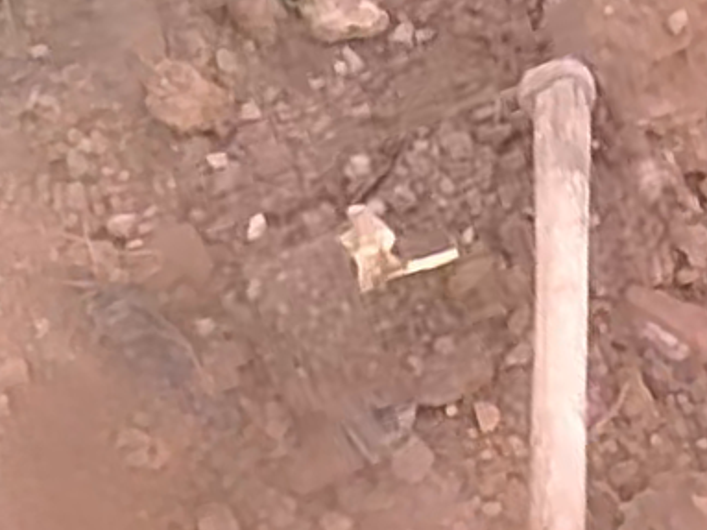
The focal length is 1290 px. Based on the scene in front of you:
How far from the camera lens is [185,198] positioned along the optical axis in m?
1.407

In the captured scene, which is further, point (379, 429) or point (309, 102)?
point (309, 102)

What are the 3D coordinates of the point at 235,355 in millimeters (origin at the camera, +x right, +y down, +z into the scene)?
(-123, 94, 1361)

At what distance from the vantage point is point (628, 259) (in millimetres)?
1335

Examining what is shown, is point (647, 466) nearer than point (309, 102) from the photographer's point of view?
Yes

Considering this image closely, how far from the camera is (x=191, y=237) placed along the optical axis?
1.391 m

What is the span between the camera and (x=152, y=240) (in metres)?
1.372

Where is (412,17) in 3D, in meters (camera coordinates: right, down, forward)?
(0.070, -0.293, 1.525)

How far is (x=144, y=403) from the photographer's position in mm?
1332

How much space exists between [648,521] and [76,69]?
29.67 inches

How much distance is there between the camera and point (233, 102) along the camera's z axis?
4.707 ft

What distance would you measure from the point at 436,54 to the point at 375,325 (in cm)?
39.9

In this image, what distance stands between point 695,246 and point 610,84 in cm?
19.9

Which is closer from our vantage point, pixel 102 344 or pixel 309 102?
pixel 102 344

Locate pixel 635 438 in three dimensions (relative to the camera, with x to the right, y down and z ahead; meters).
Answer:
(0.285, 0.175, 1.285)

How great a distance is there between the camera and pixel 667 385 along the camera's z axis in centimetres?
129.5

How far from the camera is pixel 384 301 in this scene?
4.031 feet

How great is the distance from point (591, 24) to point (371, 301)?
41.0 cm

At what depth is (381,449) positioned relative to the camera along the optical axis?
1308 millimetres

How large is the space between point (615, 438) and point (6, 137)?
70.4cm

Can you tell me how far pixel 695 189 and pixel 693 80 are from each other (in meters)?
0.123
